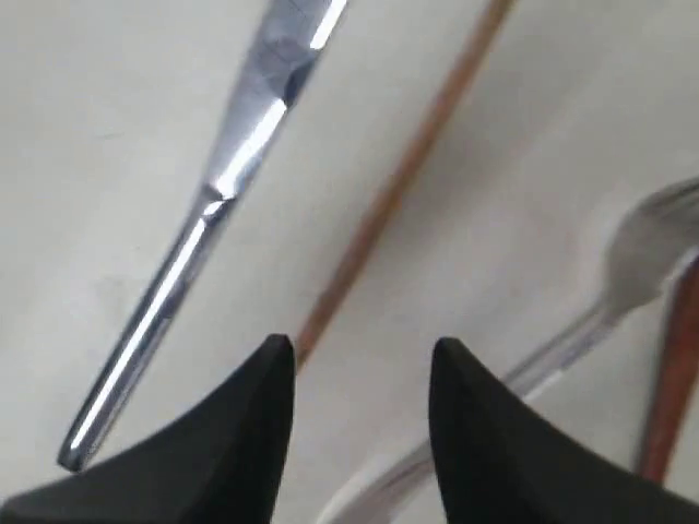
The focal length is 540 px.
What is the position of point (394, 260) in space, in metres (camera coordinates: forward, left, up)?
(0.163, -0.014, -0.006)

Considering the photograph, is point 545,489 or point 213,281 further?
point 213,281

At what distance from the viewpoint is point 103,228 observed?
6.36 inches

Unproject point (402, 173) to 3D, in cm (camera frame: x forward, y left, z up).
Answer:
(15.6, -1.6, 2.0)

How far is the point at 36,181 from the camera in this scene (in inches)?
6.24

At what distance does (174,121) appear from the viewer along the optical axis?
15.3 cm

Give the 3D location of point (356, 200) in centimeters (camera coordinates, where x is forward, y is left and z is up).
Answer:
(15.8, -0.2, 1.2)

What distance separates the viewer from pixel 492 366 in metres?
0.17

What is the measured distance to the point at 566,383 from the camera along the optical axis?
0.17 metres

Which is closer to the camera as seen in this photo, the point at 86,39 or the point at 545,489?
the point at 545,489

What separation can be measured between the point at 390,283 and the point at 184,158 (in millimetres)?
71

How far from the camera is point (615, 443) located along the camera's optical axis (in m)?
0.18

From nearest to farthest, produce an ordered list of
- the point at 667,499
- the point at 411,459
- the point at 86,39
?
1. the point at 667,499
2. the point at 86,39
3. the point at 411,459

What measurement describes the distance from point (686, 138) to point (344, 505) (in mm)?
157

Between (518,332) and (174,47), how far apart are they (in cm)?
13.1

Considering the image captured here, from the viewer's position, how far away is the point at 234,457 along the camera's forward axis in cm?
6.9

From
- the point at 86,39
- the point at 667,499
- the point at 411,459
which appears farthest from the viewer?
the point at 411,459

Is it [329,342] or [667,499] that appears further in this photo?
[329,342]

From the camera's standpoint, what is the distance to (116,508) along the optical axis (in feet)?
0.18

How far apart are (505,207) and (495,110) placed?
28 millimetres

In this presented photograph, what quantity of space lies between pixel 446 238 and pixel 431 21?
61mm

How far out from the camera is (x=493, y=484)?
7.3cm

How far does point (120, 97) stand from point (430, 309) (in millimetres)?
109
